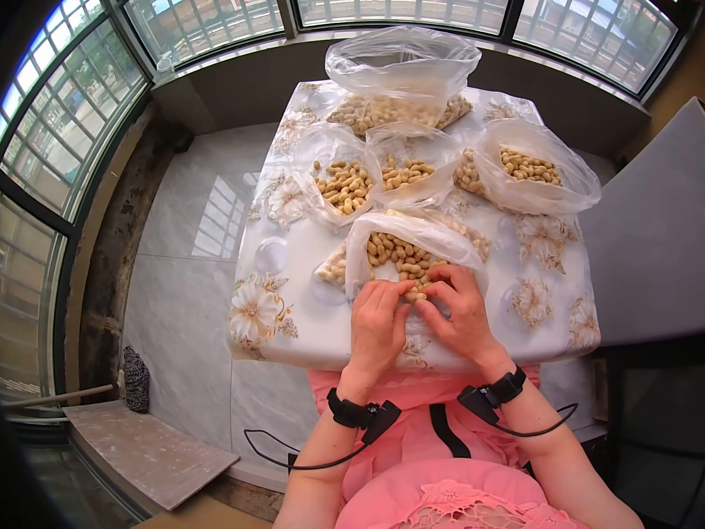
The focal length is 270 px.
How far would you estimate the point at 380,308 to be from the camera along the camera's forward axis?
330 mm

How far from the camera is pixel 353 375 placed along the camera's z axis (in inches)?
13.22

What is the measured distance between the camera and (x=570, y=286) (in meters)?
0.356

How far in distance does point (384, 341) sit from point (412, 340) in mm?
63

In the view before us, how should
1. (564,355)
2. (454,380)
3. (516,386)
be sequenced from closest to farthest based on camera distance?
(516,386), (564,355), (454,380)

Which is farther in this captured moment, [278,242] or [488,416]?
[278,242]

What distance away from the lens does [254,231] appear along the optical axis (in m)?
0.454

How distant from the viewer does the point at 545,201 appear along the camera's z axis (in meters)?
0.328

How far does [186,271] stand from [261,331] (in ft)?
3.029

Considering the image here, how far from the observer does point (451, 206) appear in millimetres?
417

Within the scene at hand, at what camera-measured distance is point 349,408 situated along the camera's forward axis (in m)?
0.321

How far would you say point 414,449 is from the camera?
355mm

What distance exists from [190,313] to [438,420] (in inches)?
41.20

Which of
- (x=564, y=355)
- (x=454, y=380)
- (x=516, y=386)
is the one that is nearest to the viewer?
(x=516, y=386)

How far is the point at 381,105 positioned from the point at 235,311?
46.4 cm

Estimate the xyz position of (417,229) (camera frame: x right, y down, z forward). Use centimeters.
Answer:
(8.4, -4.5, 33.7)

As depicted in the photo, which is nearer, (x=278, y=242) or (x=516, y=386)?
(x=516, y=386)

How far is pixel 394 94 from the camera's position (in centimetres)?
36.2

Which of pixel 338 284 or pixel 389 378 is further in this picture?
pixel 389 378

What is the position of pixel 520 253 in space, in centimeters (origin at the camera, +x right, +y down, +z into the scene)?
(27.7, -1.7, 38.6)

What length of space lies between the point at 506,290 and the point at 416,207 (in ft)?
0.633

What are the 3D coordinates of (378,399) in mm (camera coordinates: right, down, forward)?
(41, 241, 436)

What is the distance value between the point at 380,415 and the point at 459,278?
0.216 m
